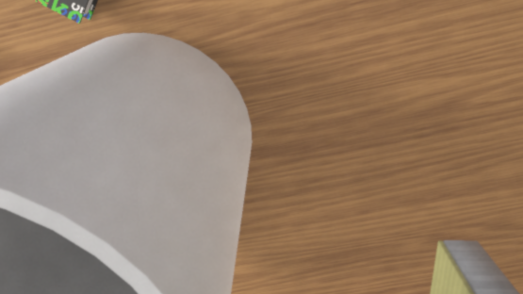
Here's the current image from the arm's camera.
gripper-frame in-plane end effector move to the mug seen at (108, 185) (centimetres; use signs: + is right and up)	[-0.4, 2.2]
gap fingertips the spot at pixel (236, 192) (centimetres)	4.2
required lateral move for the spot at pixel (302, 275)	right
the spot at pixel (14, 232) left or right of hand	left
